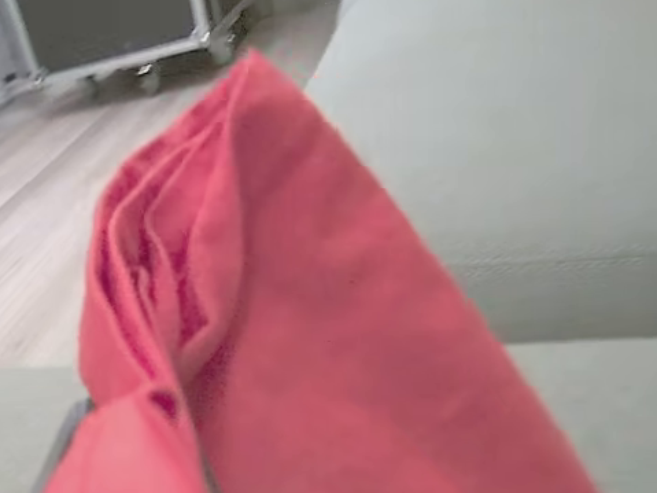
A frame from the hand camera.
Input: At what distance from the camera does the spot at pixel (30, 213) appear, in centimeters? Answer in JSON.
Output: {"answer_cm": 175.1}
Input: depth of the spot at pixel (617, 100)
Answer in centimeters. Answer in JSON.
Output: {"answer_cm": 62.9}
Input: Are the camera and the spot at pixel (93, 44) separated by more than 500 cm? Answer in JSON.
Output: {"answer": false}
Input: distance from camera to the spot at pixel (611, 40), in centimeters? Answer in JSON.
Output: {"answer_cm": 77.7}
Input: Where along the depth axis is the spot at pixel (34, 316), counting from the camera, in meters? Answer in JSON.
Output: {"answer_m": 1.226}
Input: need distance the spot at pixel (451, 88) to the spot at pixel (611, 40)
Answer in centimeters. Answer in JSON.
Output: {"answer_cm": 16.1}
